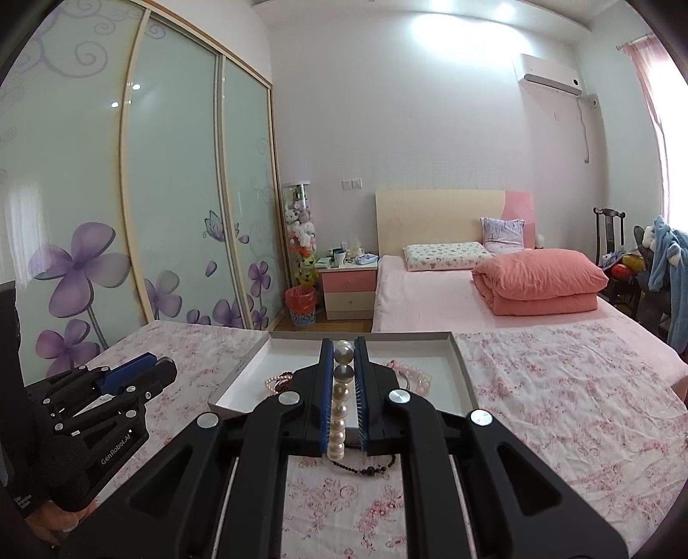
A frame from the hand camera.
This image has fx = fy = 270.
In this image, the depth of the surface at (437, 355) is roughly 0.4 metres.
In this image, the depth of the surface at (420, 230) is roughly 2.2 metres.
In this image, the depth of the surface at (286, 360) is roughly 0.4 metres.
